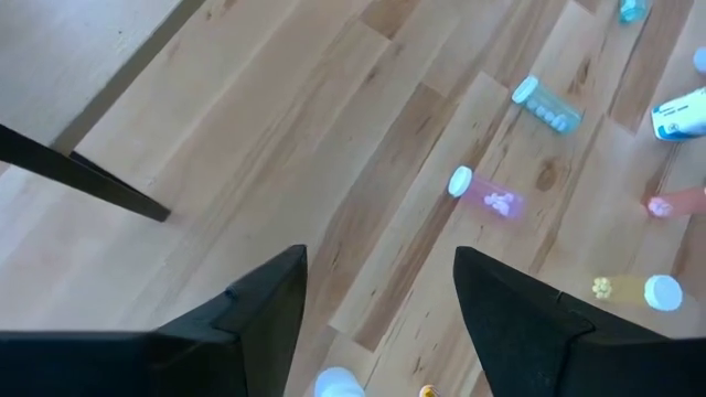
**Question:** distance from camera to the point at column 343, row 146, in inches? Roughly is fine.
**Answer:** 12

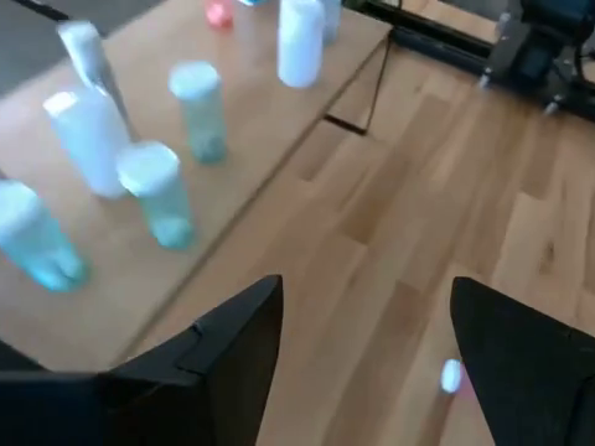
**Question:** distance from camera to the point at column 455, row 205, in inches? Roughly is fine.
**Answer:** 18

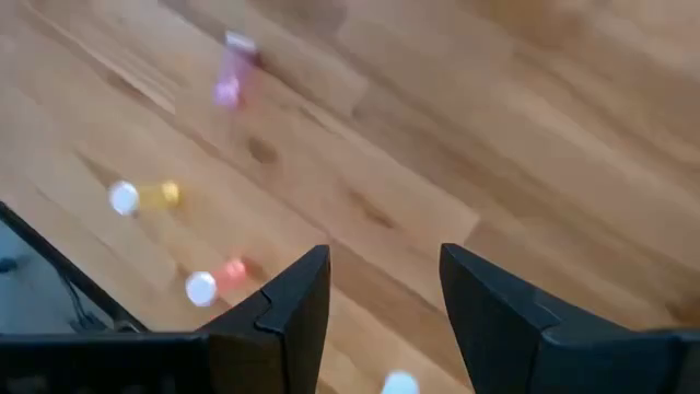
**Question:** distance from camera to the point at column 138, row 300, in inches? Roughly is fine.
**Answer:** 16

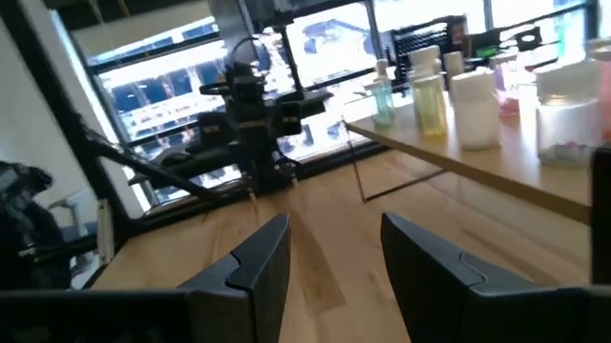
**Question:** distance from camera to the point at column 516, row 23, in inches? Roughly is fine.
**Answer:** 85

